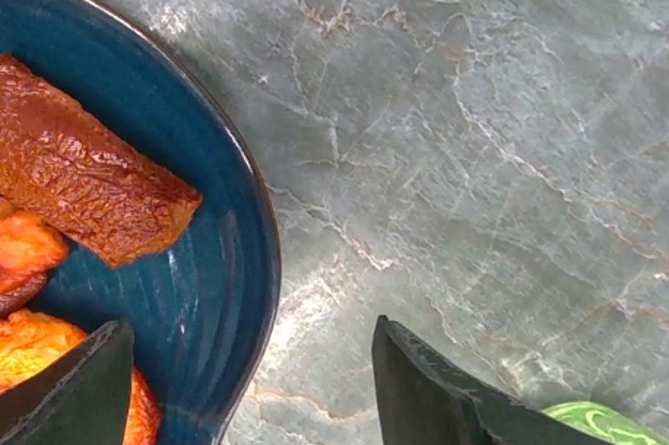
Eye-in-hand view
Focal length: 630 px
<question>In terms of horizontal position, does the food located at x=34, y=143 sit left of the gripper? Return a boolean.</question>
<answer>true</answer>
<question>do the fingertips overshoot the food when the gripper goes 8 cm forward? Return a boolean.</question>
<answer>true</answer>
